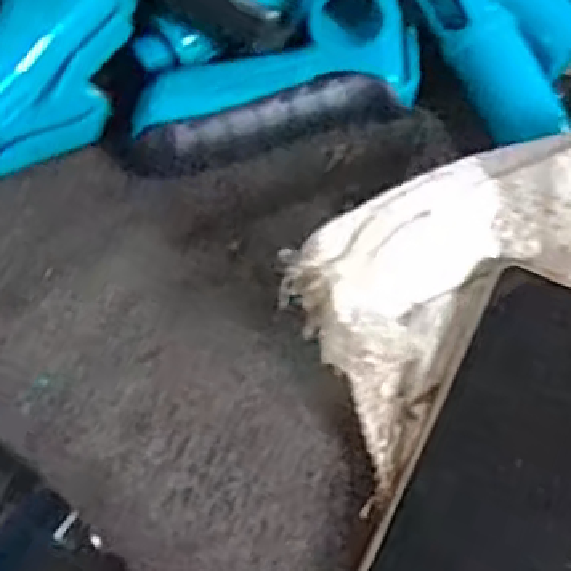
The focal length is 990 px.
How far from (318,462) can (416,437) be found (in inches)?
1.41

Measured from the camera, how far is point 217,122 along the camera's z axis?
0.38 m

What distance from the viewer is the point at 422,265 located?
0.36 m

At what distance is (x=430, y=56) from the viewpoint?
0.40 m

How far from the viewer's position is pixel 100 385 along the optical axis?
0.38 metres

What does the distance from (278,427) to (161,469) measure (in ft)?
0.14

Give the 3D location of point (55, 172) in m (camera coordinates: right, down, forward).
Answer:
(-0.091, -0.046, 0.406)

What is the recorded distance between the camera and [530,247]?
36.9cm

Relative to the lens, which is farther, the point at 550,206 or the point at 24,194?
the point at 24,194

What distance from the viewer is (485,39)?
1.273ft

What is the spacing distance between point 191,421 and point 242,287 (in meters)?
0.05

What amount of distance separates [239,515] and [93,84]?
0.17m

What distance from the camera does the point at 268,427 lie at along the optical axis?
1.204 feet

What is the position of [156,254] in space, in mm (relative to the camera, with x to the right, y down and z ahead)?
(-50, -13, 395)

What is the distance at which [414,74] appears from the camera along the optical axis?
15.74 inches

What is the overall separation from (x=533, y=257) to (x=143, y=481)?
0.536 feet

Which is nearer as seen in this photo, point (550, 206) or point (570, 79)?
point (550, 206)

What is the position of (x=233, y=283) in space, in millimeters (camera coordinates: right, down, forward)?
(-20, -1, 390)

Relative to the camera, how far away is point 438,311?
36.9 centimetres

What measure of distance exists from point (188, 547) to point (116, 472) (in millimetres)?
37
